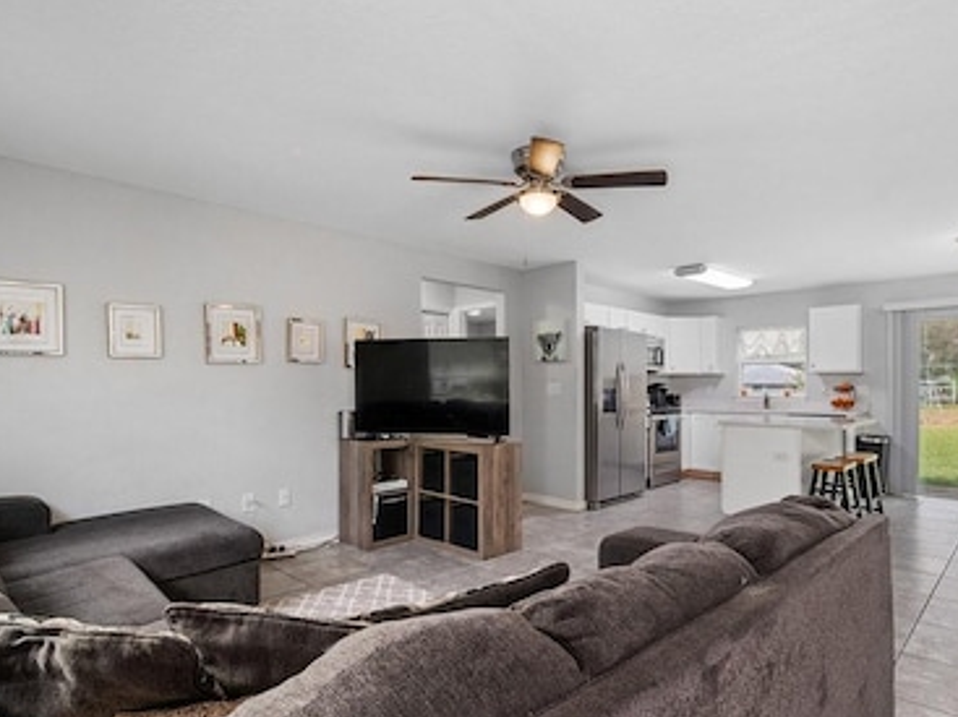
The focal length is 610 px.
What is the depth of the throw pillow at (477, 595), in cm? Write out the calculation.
Opposite edges: (369, 622), (571, 568)
Actual size ≈ 39.4 cm
Size in the image = √((571 - 369)² + (622 - 568)²) = 209 px
Distance from the camera = focal length × actual size / size in the image = 610 × 39.4 / 209 = 115.0 cm
